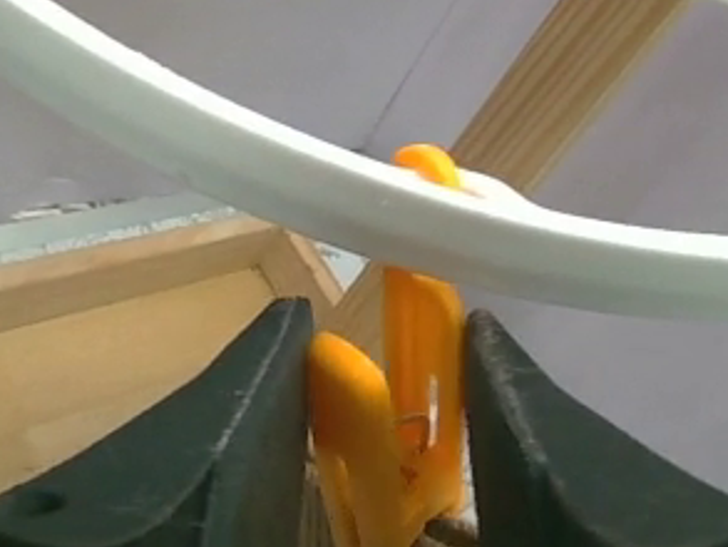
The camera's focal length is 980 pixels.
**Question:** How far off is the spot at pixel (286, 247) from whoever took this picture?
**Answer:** It's roughly 67 centimeters from the lens.

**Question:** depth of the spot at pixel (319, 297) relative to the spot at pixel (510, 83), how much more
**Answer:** Looks like 18 centimeters.

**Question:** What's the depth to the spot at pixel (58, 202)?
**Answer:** 68 centimeters or so.

